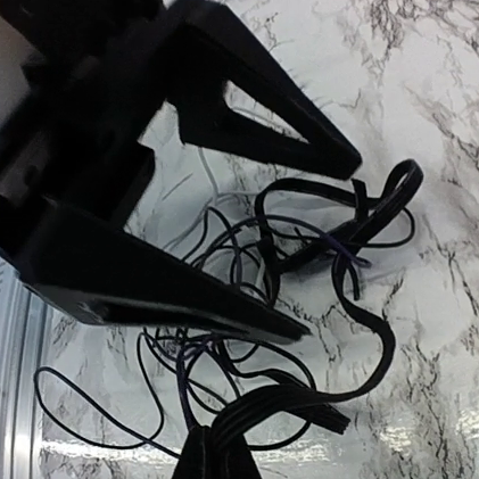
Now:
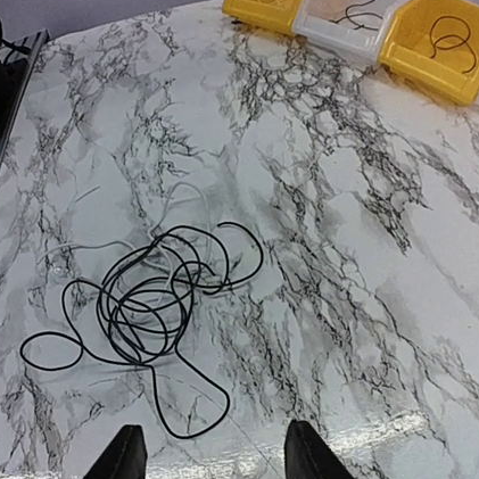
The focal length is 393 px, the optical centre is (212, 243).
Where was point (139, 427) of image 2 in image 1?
on the gripper
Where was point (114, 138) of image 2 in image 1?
hidden
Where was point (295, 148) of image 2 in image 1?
[464, 82]
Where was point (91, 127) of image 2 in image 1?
hidden
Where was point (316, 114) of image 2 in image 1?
out of view
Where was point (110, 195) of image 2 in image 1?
[206, 184]
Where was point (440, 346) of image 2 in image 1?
out of view
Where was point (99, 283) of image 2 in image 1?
hidden
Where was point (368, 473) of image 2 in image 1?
out of view
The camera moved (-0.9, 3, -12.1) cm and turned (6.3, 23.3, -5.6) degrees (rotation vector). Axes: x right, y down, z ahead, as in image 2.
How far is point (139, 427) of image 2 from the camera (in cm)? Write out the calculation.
In image 1: it moves with the camera, so can't triangulate
Depth ≈ 9.7 cm
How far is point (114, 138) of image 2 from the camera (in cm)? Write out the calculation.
In image 1: hidden, so can't triangulate
Depth ≈ 41.2 cm
